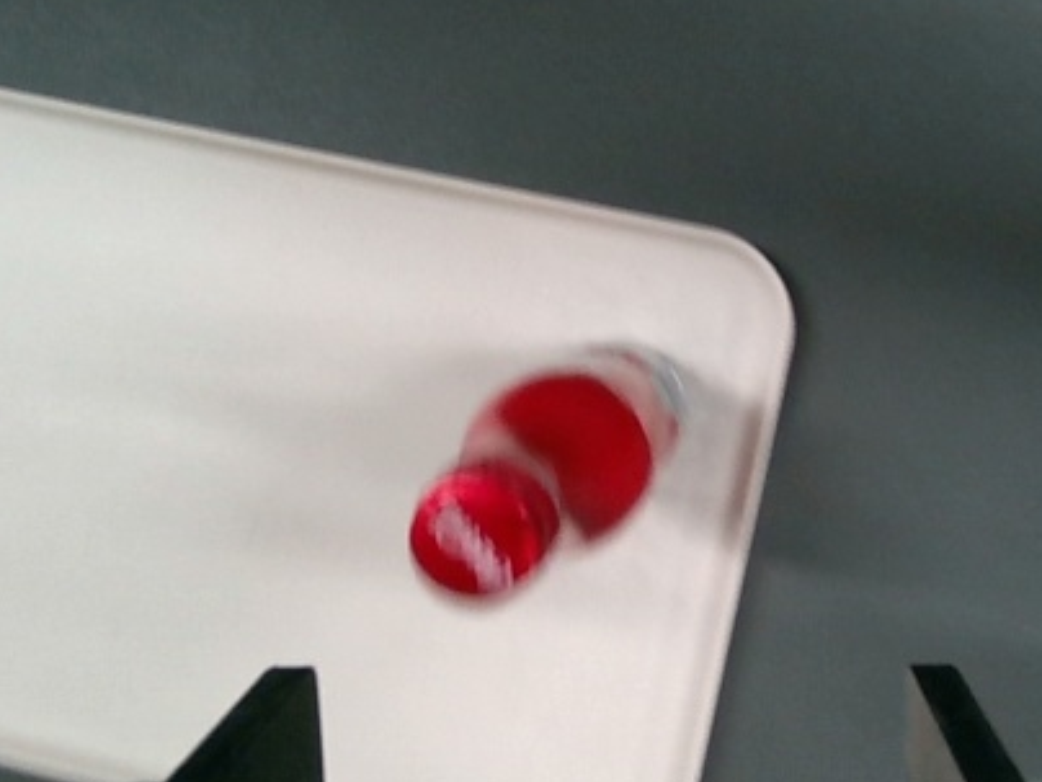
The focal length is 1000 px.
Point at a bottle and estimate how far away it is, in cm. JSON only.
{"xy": [563, 452], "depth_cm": 26.5}
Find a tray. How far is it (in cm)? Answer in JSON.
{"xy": [156, 370], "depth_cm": 39.6}
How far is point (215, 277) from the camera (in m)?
0.392
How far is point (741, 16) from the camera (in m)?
0.371
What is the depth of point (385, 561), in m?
0.394
